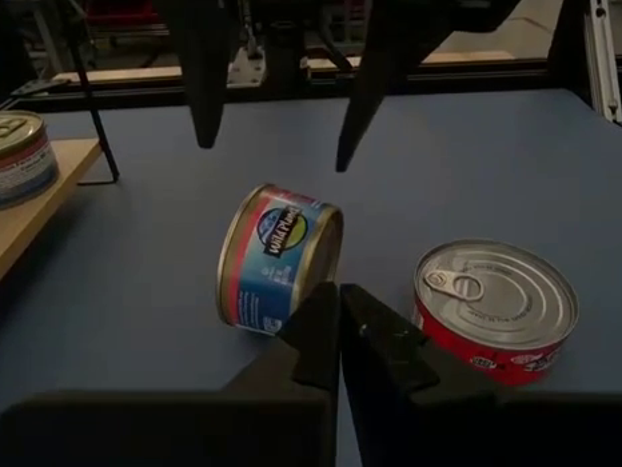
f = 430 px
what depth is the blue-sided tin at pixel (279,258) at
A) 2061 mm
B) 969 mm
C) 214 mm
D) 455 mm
C)

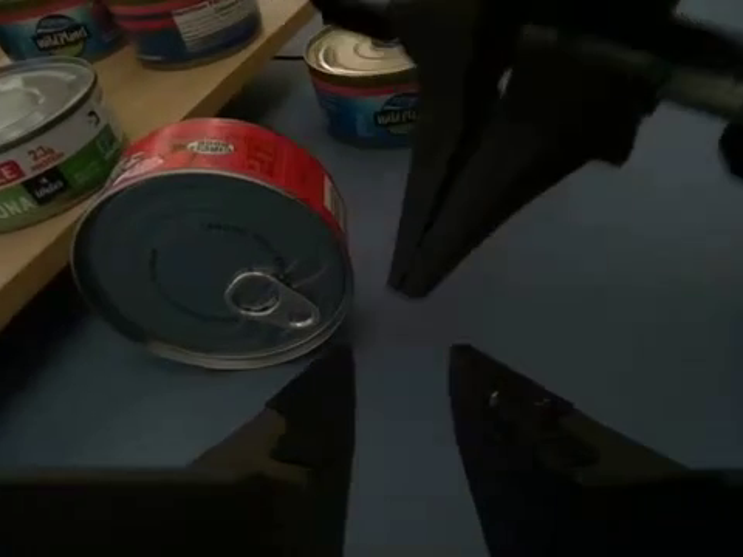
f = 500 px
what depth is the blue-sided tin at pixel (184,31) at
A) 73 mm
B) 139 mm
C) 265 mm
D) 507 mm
C)

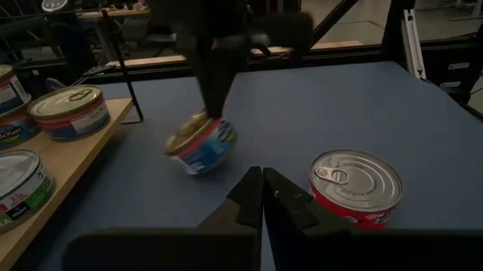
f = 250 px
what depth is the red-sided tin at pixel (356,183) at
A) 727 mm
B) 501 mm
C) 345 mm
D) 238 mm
D)

